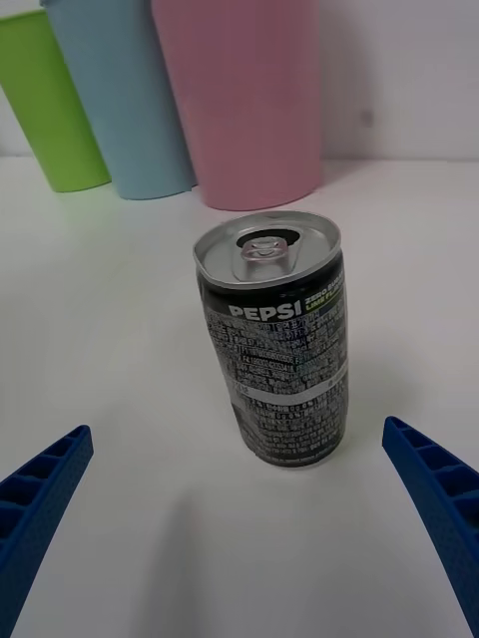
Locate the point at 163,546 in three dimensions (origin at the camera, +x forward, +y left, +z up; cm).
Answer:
(16.1, 3.0, -9.3)

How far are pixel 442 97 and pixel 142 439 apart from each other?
0.45 metres

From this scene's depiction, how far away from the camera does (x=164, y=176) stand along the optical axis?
1.628ft

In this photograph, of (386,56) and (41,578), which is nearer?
(41,578)

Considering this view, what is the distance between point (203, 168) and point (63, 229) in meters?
0.20

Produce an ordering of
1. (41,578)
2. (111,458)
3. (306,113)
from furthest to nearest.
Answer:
1. (306,113)
2. (111,458)
3. (41,578)

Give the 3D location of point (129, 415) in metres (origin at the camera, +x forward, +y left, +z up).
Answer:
(0.222, 0.060, -0.053)

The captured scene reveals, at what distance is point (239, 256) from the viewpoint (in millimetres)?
139

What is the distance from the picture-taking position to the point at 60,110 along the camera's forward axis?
1.774 ft

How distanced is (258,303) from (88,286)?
10.74 inches

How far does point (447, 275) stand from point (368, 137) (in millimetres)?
281

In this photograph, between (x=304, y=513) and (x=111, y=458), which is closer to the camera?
(x=304, y=513)

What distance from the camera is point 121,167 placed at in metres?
0.50

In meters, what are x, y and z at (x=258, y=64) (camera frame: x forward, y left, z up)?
(0.342, -0.021, 0.228)

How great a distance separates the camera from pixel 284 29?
332 mm

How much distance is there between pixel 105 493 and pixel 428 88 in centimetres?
48.5

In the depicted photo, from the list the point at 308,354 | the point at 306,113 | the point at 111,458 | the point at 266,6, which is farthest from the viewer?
the point at 306,113

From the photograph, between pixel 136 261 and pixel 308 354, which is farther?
pixel 136 261

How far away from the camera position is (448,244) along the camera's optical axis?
30.2 centimetres

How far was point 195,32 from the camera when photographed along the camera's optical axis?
33.2 centimetres

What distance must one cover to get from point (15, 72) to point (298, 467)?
0.62m

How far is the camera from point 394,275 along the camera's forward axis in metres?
0.28

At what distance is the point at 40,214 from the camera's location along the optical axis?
55.3 centimetres
